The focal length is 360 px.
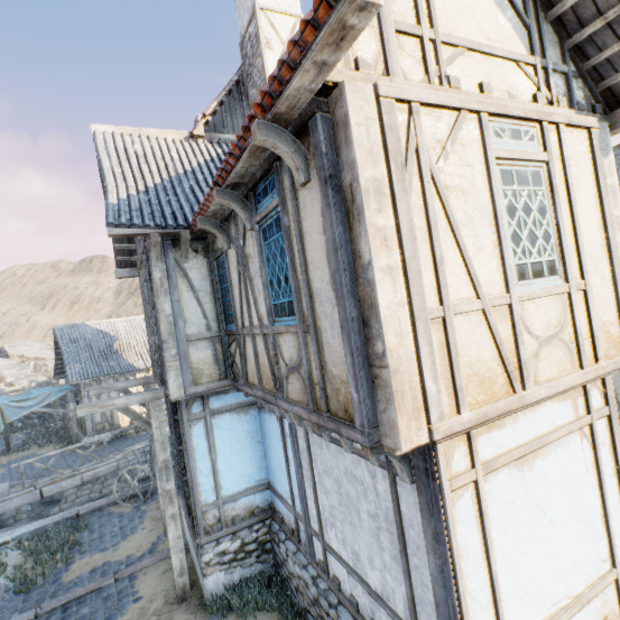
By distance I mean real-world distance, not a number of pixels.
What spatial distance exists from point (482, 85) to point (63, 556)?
12230mm

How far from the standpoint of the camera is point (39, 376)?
30.3 metres

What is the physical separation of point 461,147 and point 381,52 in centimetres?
113

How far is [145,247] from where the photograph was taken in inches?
258

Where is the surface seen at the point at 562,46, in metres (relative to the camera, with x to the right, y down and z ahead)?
(3.09, -3.25, 4.58)

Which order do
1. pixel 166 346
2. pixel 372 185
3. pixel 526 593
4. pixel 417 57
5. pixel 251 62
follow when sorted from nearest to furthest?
pixel 372 185, pixel 417 57, pixel 526 593, pixel 166 346, pixel 251 62

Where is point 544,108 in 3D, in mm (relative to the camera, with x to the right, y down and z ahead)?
(2669, -2317, 4255)

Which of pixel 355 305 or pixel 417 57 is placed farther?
pixel 417 57

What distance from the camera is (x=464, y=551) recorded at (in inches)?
133

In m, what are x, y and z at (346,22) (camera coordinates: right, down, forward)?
(0.22, -1.77, 2.21)

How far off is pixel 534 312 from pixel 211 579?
23.7 ft

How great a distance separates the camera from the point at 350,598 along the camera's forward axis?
4966 mm

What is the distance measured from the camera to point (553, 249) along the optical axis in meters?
4.04

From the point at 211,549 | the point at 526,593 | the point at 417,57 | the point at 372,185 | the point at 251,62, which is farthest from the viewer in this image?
the point at 251,62

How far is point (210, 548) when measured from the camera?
6.86 m

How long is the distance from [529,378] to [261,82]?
8.60 meters

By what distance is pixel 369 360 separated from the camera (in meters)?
3.09

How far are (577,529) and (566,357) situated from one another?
1.97 metres

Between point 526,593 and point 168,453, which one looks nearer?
point 526,593

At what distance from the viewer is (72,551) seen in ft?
29.4

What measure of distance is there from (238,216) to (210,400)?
12.7 ft

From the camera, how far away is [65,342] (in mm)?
18834

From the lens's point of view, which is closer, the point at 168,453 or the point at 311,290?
the point at 311,290
